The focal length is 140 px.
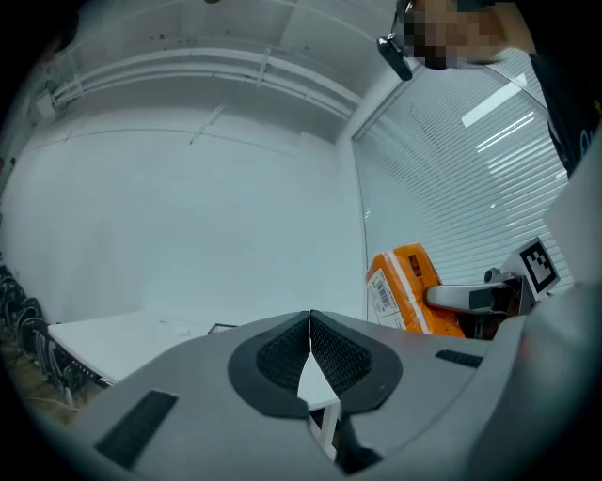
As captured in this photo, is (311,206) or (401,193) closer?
(401,193)

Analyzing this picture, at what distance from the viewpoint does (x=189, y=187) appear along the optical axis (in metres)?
0.911

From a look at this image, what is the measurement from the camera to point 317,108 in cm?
132.0

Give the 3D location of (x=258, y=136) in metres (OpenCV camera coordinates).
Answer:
(-0.456, -1.066, 1.236)

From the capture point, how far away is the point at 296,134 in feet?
4.628

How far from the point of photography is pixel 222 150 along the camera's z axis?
3.524ft

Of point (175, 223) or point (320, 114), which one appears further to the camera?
point (320, 114)

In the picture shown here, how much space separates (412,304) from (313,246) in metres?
1.018

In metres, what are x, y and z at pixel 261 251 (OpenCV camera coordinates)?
(-0.297, 0.083, 1.011)

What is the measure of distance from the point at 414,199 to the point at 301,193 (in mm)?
883

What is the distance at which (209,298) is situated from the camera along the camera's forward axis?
0.817 m

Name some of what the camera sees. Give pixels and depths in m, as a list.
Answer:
- packet [404, 287]: 0.156 m

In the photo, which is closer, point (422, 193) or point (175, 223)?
point (422, 193)

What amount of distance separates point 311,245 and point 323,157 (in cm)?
100.2

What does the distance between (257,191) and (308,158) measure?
670 millimetres

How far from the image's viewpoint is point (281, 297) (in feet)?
3.246

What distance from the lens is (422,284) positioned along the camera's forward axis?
6.05 inches

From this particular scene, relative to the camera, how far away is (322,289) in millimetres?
1073
